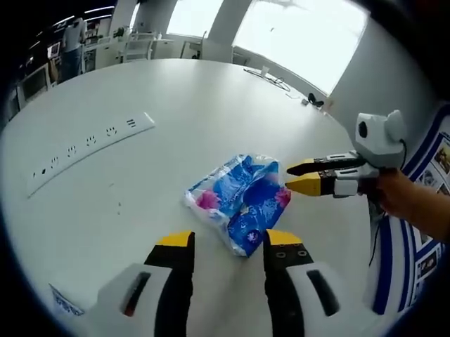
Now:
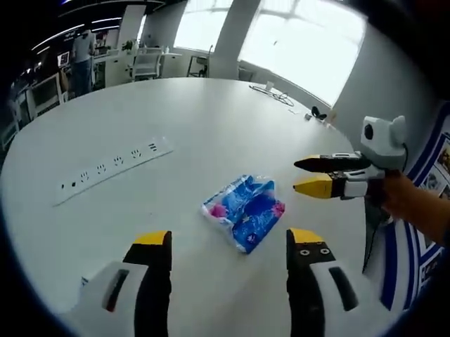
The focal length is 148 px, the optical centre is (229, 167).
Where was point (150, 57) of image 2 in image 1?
[142, 43]
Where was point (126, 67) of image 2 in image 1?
[117, 54]
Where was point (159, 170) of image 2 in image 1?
[136, 148]
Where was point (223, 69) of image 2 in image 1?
[217, 54]
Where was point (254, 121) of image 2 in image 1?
[250, 100]
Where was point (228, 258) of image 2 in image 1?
[222, 264]
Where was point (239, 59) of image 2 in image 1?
[233, 45]
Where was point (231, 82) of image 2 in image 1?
[225, 65]
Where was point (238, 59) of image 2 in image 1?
[232, 45]
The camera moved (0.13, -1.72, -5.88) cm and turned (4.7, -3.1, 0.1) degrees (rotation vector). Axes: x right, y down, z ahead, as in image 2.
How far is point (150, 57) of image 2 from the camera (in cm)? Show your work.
Match in image 1: (142, 43)
Lens distortion: too large to triangulate
Depth ≈ 175.6 cm
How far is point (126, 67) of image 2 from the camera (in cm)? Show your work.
Match in image 1: (117, 54)
Lens distortion: too large to triangulate
Depth ≈ 171.0 cm
